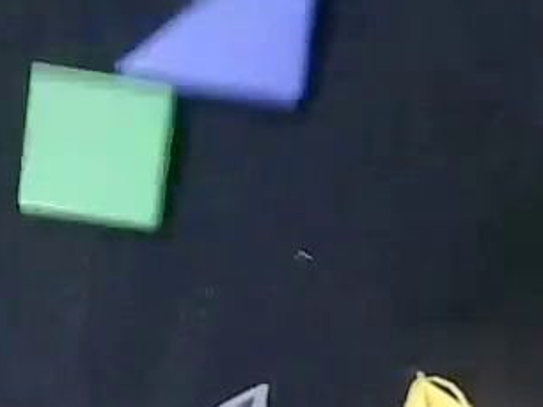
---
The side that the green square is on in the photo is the left.
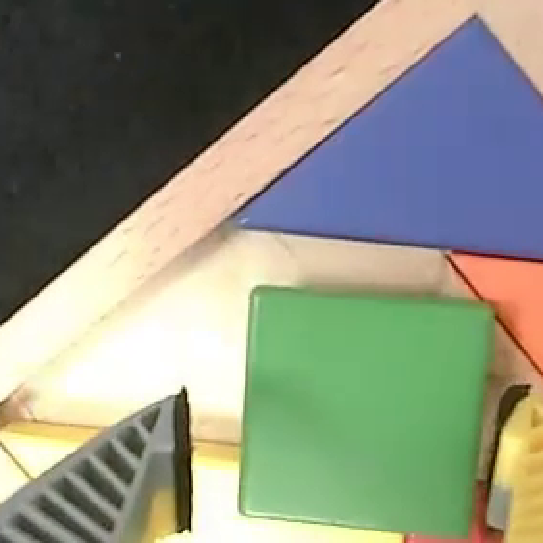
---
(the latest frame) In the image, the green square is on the right.
